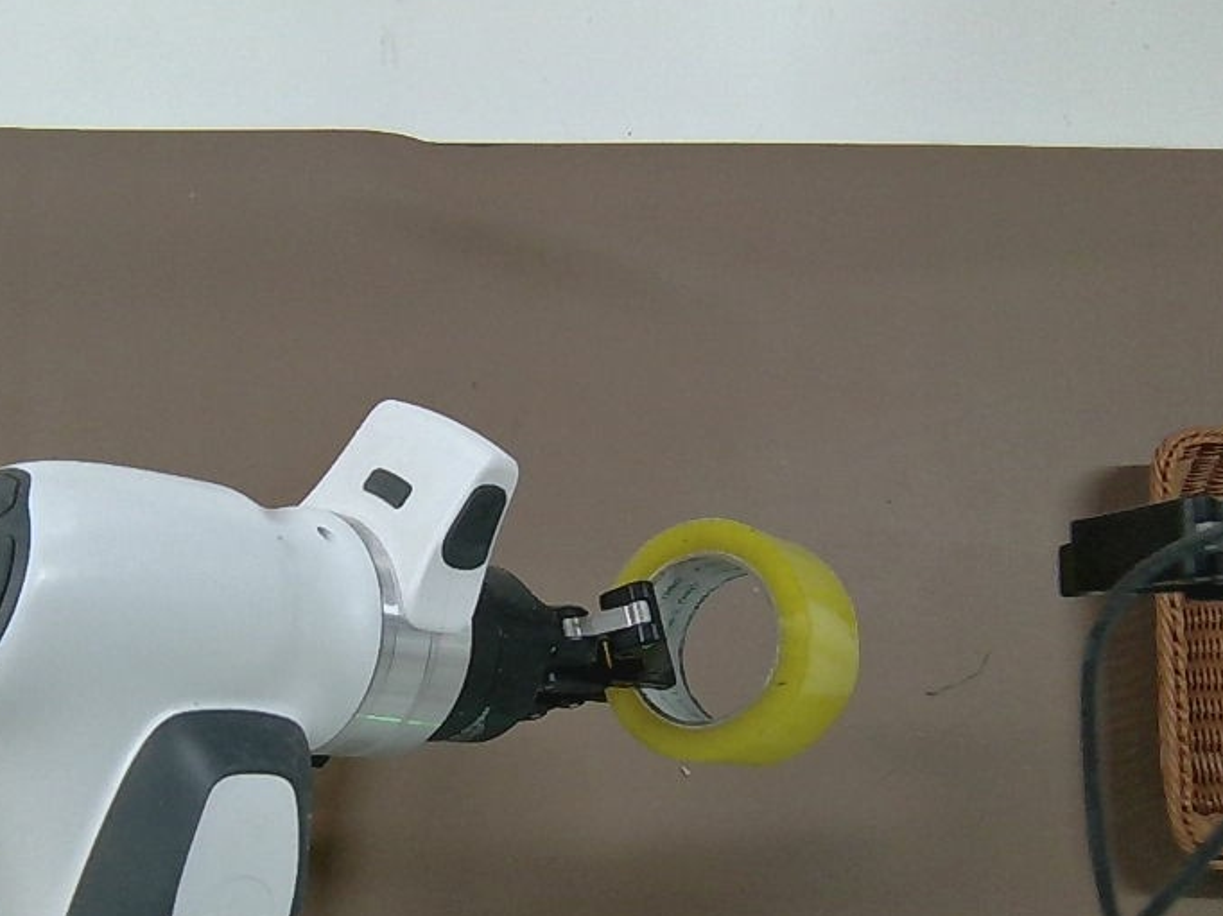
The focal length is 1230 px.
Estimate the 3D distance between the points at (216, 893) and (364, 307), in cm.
63.3
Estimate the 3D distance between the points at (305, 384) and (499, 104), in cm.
26.4
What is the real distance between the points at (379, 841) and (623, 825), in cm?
17.1
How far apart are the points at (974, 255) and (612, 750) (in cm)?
46.4
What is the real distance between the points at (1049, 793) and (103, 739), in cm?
72.9
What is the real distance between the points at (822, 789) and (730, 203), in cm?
44.1
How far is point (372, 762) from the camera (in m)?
0.864
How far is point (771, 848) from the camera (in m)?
0.859
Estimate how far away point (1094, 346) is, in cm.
91.4
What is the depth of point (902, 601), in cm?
89.0
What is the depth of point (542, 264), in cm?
91.8
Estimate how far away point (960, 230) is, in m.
0.926
